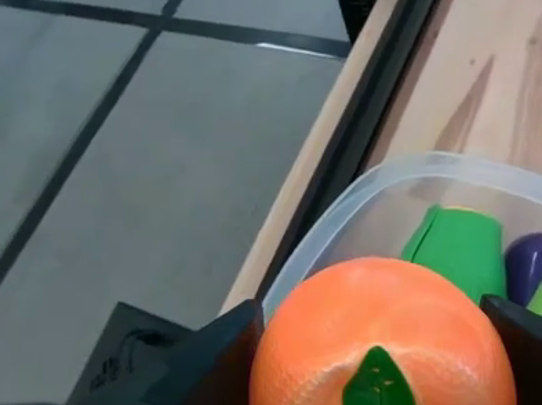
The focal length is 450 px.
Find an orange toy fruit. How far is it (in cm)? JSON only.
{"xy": [382, 367], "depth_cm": 7.4}
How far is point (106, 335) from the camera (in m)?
0.57
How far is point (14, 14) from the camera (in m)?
2.06
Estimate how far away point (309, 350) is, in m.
0.08
